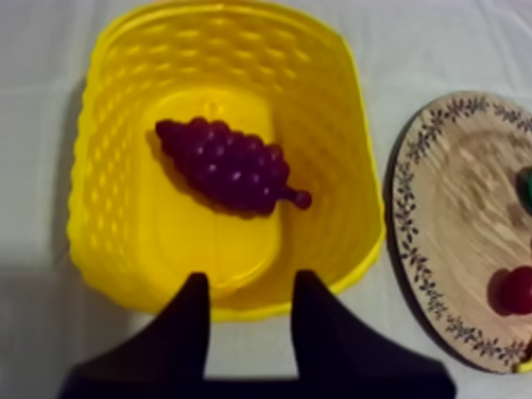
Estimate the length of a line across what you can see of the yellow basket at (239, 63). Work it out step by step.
Physical size ~ 19.0 cm
Edges: (75, 160), (373, 160)
Size in the image = 373 - 75 = 298 px
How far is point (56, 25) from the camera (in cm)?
39.1
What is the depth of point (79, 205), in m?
0.23
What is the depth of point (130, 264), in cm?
31.6
